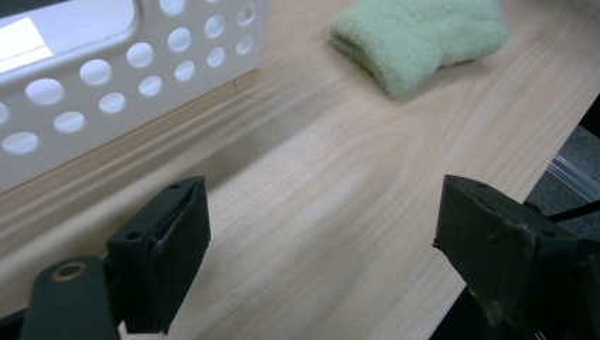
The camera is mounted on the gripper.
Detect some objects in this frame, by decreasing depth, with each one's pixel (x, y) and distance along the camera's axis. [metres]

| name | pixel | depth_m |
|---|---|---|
| green towel | [401, 43] | 0.164 |
| white plastic basket | [55, 111] | 0.097 |

